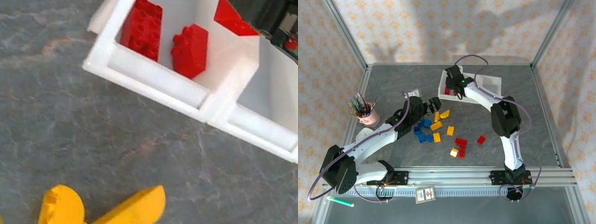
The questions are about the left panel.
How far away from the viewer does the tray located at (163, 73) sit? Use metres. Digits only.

0.291

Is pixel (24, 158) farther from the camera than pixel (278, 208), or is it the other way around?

pixel (278, 208)

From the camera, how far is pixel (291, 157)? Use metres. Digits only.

0.364

